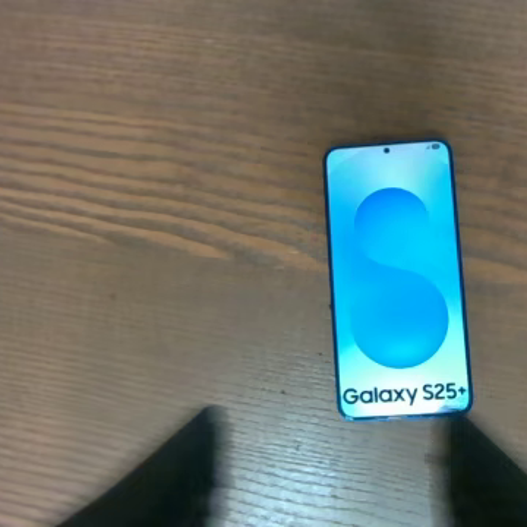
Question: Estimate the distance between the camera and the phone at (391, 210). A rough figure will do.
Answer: ~277 millimetres

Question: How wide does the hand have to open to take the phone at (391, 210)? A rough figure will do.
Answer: ~74 millimetres

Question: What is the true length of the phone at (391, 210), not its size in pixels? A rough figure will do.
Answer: ~157 millimetres

